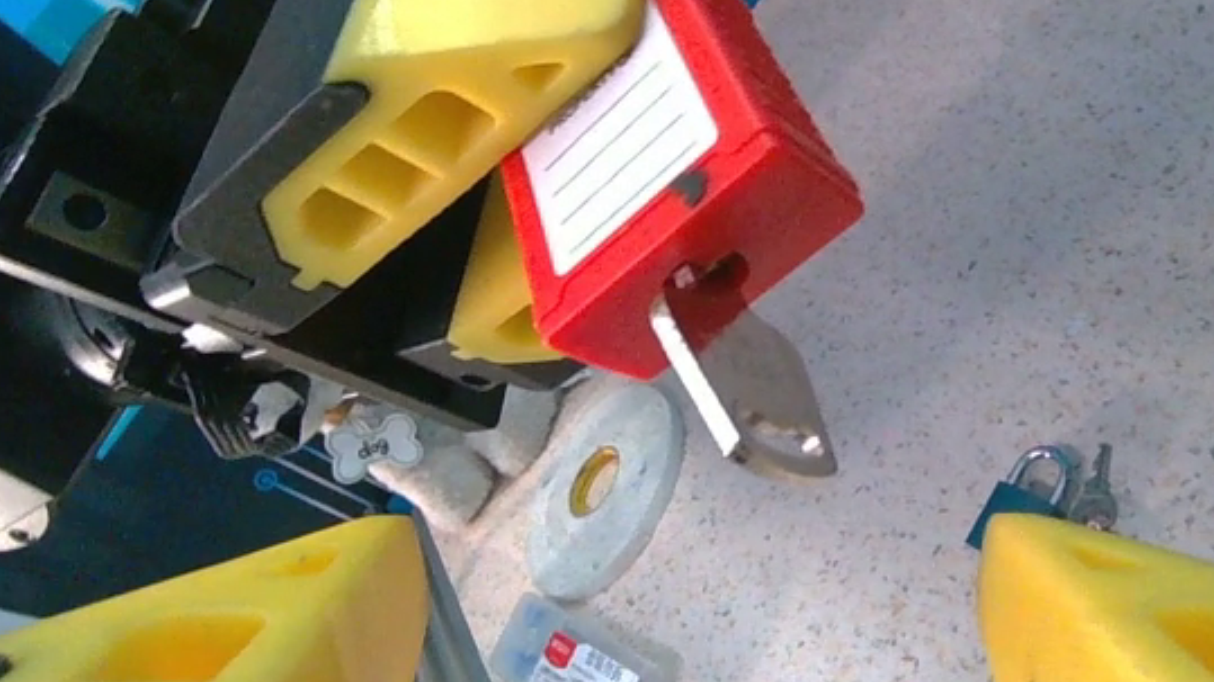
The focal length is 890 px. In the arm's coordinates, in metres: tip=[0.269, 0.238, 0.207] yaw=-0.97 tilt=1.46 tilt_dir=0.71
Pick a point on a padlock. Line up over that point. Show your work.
Padlock: pixel (685, 169)
Where the gripper would land: below the picture
Error right in the picture ≈ 0.021 m
Error up in the picture ≈ 0.028 m
Picture right, in the arm's axes = (cos(yaw), sin(yaw)) = (cos(-0.97), sin(-0.97)) = (0.565, -0.825)
Picture up, in the arm's axes = (-sin(yaw), cos(yaw)) = (0.825, 0.565)
Move = error right · picture right + error up · picture up = 0.021 · (0.565, -0.825) + 0.028 · (0.825, 0.565) = (0.035, -0.002) m
Target = tip + move = (0.269, 0.238) + (0.035, -0.002) = (0.304, 0.236) m
Distance to move = √(0.035² + (-0.002)²) = 0.035 m
Lined up already (within 0.02 m)? 0.035 ≥ 0.02, so no
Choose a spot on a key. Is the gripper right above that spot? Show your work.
Key: pixel (757, 399)
Where the gripper would land: below the picture
Error right in the picture ≈ 0.014 m
Error up in the picture ≈ 0.010 m
Picture right, in the arm's axes = (cos(yaw), sin(yaw)) = (cos(-0.97), sin(-0.97)) = (0.565, -0.825)
Picture up, in the arm's axes = (-sin(yaw), cos(yaw)) = (0.825, 0.565)
Move = error right · picture right + error up · picture up = 0.014 · (0.565, -0.825) + 0.010 · (0.825, 0.565) = (0.016, -0.006) m
Target = tip + move = (0.269, 0.238) + (0.016, -0.006) = (0.285, 0.232) m
Distance to move = √(0.016² + (-0.006)²) = 0.017 m
Lined up (within 0.02 m)? 0.017 < 0.02, so yes
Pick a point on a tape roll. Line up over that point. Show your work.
Tape roll: pixel (595, 485)
Where the gripper would land: below the picture
Error right in the picture ≈ -0.264 m
Error up in the picture ≈ 0.271 m
Picture right, in the arm's axes = (cos(yaw), sin(yaw)) = (cos(-0.97), sin(-0.97)) = (0.565, -0.825)
Picture up, in the arm's axes = (-sin(yaw), cos(yaw)) = (0.825, 0.565)
Move = error right · picture right + error up · picture up = -0.264 · (0.565, -0.825) + 0.271 · (0.825, 0.565) = (0.074, 0.371) m
Target = tip + move = (0.269, 0.238) + (0.074, 0.371) = (0.343, 0.609) m
Distance to move = √(0.074² + 0.371²) = 0.378 m
Lined up already (within 0.02 m)? 0.378 ≥ 0.02, so no
